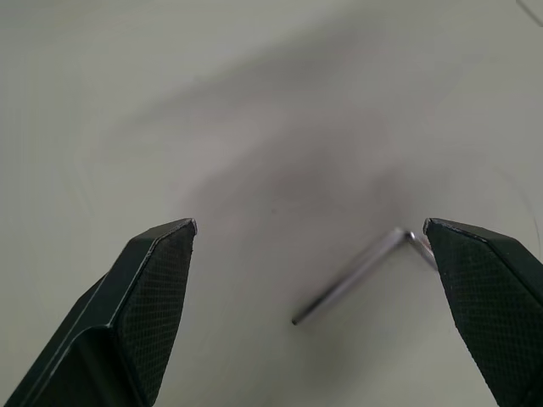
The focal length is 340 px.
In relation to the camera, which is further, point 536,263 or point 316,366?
point 316,366

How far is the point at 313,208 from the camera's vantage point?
0.459 ft

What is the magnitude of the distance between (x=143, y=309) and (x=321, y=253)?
83 mm

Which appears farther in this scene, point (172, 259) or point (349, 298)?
point (349, 298)

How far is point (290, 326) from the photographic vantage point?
12.3 cm

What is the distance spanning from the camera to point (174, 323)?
3.18 inches

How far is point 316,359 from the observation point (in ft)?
0.386

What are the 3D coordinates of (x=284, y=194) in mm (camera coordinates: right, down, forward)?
(7, -4, 141)

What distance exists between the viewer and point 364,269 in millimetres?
132

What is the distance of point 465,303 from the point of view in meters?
0.079

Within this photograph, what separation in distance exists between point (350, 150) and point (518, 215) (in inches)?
2.98

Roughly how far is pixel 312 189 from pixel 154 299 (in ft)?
0.287

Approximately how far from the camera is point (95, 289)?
63 millimetres

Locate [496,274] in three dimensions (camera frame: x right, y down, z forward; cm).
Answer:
(4.8, 1.5, 6.9)

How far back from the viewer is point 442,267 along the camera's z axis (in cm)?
9.1

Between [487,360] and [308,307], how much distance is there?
64 mm

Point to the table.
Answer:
(254,103)

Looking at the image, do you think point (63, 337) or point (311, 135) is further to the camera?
point (311, 135)
